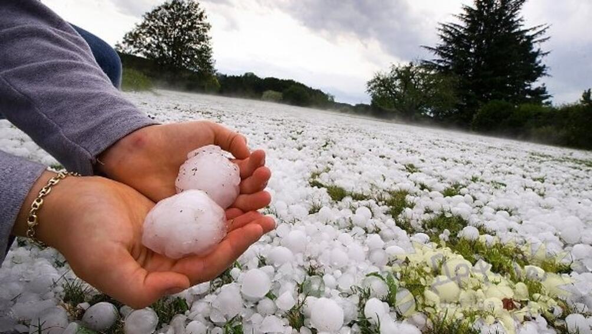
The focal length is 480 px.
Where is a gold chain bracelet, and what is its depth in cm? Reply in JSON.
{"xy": [39, 202], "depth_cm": 32.5}
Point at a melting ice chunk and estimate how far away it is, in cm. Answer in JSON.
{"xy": [184, 225], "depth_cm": 35.1}
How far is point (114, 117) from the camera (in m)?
0.431
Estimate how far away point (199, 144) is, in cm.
46.2
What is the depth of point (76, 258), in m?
0.302
